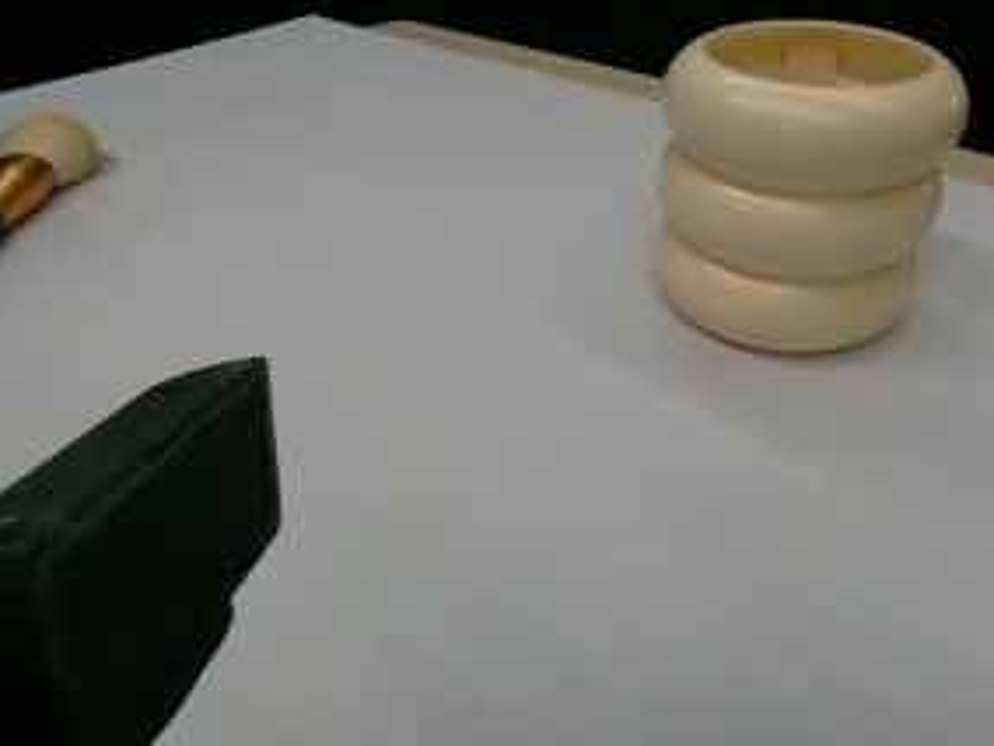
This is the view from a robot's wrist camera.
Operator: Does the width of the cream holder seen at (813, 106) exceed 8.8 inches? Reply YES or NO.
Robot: NO
